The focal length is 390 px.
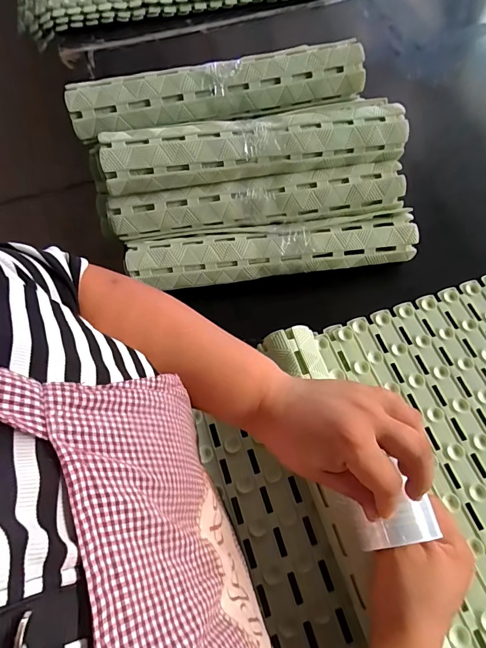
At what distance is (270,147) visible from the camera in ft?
1.63

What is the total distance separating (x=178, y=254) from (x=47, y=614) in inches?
16.91

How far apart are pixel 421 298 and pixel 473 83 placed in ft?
1.72

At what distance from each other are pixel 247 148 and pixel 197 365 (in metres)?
0.31

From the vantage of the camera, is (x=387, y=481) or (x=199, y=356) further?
(x=199, y=356)

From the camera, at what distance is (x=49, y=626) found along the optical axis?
0.15 metres

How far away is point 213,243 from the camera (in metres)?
0.53

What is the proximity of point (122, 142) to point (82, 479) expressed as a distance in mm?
421

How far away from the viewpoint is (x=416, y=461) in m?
0.27

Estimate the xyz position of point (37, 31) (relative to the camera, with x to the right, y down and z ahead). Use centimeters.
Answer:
(-48.0, -68.2, 90.9)

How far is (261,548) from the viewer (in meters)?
0.42

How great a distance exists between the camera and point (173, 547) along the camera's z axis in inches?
8.34

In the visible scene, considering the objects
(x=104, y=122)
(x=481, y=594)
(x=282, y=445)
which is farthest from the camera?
(x=104, y=122)

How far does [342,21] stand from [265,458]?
0.99m

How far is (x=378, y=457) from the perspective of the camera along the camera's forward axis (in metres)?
0.26

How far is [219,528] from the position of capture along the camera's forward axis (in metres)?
0.30

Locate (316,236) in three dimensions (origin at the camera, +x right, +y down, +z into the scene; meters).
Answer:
(0.100, -0.120, 0.532)

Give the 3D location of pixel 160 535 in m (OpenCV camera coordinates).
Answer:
(-0.044, 0.113, 0.207)

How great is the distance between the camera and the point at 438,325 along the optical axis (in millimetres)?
531

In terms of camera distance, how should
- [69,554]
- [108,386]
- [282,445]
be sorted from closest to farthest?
[69,554] → [108,386] → [282,445]

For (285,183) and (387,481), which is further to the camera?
(285,183)

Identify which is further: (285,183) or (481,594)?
(285,183)

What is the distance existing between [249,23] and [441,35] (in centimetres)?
42.2
